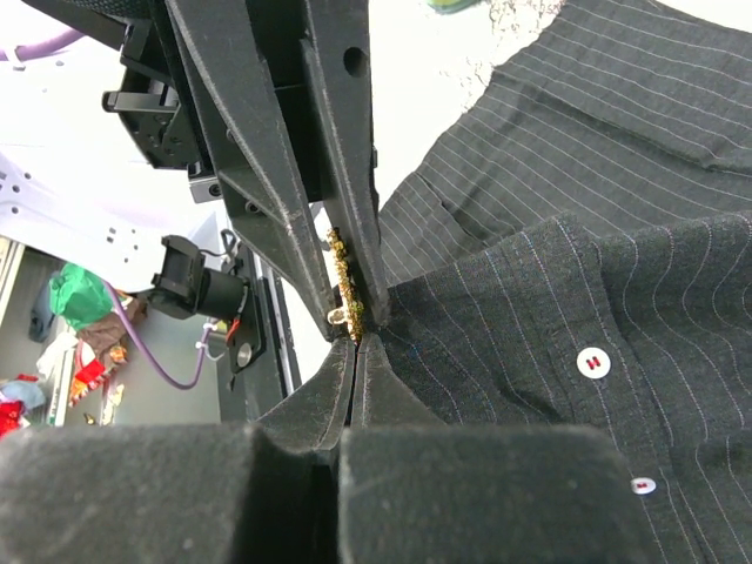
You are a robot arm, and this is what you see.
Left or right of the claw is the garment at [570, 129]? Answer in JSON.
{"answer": "right"}
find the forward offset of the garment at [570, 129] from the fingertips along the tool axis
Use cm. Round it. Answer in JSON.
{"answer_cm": 23}
